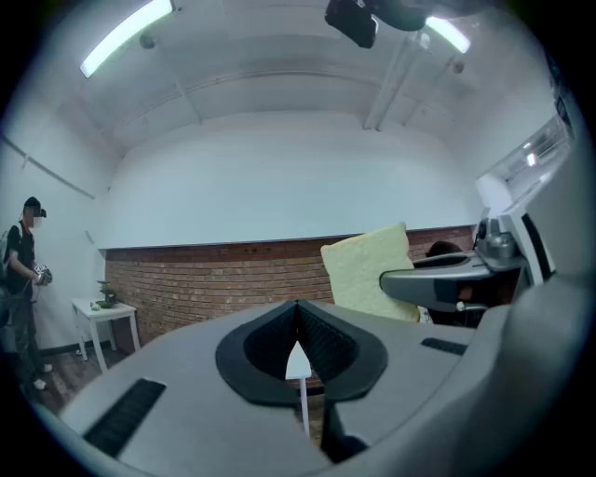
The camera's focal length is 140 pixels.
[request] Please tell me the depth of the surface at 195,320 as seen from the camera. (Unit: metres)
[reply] About 0.956 metres.
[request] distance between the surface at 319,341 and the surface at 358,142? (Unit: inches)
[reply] About 70.6 inches.
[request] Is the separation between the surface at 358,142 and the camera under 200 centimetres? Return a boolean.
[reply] True
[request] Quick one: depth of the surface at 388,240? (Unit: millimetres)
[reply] About 143 millimetres.
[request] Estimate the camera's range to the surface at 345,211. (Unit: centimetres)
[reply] About 111.1 centimetres.
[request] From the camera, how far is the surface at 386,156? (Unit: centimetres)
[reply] About 131.3 centimetres.
